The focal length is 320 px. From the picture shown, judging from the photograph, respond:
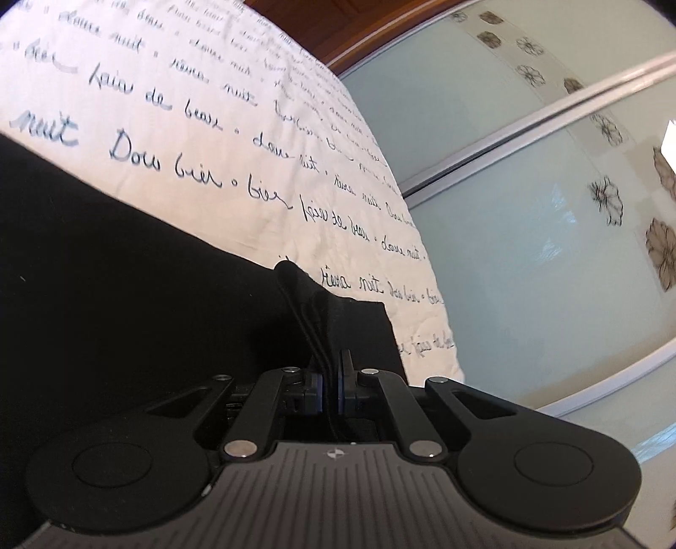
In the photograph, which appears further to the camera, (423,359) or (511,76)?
(511,76)

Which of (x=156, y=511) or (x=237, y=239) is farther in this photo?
(x=237, y=239)

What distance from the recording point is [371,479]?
5.2cm

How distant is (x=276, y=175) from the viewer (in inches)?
9.53

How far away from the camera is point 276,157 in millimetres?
256

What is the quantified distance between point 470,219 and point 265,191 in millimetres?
713

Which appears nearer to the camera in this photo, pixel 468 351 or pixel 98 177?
pixel 98 177

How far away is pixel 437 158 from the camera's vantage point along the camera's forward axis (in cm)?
86.5

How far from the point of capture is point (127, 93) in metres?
0.143

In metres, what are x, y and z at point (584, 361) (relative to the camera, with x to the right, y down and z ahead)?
(0.586, 0.179, 0.554)

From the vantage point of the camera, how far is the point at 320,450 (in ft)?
0.198

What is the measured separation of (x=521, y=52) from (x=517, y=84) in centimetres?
17.3

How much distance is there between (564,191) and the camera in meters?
0.633

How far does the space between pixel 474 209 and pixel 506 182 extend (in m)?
0.122

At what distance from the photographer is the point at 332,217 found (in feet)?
0.950

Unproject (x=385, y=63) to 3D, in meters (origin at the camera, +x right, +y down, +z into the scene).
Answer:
(0.207, -0.921, 1.062)

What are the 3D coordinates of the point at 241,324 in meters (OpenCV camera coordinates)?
(-0.048, 0.020, 0.154)

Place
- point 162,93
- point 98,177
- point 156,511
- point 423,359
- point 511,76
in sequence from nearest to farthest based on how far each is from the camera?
point 156,511 < point 98,177 < point 162,93 < point 423,359 < point 511,76

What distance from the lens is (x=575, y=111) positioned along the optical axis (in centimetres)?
60.2

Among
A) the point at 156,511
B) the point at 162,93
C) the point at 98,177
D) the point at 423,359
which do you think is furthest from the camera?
the point at 423,359

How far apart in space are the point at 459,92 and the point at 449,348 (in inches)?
35.30

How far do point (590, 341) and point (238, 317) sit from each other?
30.37 inches

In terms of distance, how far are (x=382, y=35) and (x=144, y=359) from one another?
1.487m
